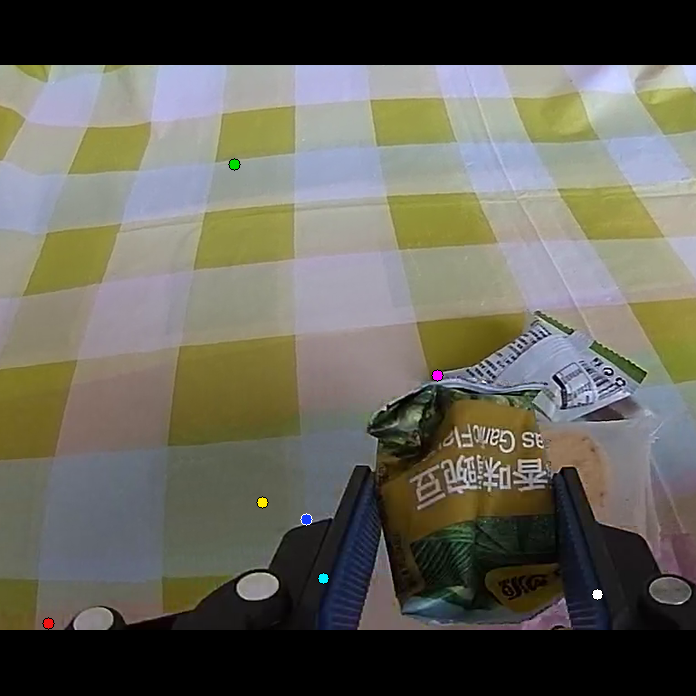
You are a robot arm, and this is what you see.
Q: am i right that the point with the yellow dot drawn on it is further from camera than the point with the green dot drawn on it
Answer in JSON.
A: {"result": false}
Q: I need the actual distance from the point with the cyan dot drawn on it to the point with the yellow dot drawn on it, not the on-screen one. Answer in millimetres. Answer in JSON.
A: {"result_mm": 126}
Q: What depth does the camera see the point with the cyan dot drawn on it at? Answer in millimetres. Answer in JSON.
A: {"result_mm": 81}
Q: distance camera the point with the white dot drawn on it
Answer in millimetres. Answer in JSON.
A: {"result_mm": 70}
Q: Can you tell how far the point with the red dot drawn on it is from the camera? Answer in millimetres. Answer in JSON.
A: {"result_mm": 169}
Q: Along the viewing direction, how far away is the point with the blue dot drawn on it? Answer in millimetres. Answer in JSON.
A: {"result_mm": 196}
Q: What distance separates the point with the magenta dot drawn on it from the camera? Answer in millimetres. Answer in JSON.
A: {"result_mm": 237}
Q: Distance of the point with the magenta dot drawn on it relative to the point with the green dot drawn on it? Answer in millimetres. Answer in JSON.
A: {"result_mm": 216}
